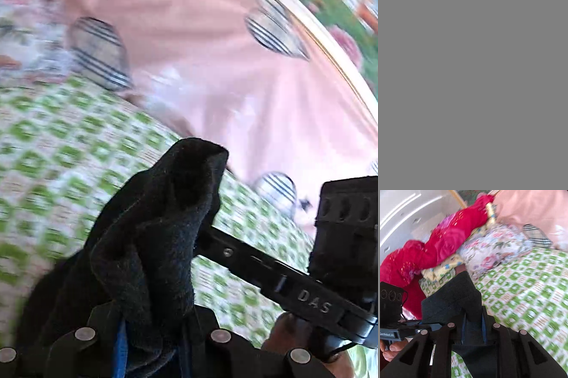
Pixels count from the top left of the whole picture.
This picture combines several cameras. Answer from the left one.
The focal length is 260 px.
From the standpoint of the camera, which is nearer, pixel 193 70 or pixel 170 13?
pixel 170 13

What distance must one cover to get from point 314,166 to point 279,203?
5.61 inches

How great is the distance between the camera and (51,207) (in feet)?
0.940

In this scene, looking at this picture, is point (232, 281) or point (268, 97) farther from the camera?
point (268, 97)

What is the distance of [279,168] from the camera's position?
0.640m

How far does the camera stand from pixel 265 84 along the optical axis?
1.697ft

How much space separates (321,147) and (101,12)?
0.599 m

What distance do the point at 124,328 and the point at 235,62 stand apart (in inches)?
20.40

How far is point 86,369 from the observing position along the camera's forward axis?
2.33 inches

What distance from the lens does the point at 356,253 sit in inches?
5.69

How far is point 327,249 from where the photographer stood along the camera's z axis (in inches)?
6.78

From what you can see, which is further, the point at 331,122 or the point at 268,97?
the point at 331,122

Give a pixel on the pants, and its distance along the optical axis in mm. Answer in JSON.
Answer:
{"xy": [154, 246], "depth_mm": 90}

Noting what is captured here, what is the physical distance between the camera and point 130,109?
502 millimetres

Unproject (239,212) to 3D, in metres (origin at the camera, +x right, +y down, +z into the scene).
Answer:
(0.110, 0.050, 0.565)

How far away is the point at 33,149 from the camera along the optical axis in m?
0.316

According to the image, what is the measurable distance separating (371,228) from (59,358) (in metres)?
0.176

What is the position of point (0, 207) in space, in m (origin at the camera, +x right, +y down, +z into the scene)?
(-0.206, 0.016, 0.236)
